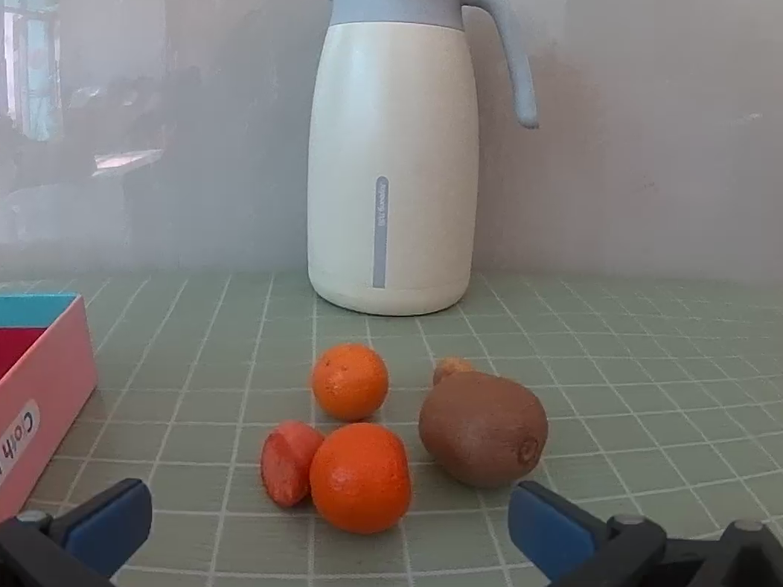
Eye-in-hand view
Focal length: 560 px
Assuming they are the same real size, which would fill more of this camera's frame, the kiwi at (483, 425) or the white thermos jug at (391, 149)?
The kiwi
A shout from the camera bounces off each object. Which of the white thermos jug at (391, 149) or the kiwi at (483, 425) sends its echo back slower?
The white thermos jug
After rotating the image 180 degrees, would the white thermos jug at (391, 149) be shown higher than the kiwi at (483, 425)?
No
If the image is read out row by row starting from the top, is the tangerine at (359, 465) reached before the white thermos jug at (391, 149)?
No
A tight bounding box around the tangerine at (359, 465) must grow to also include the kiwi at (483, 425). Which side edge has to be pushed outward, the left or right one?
Right
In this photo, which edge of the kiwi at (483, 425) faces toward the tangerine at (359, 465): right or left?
Left
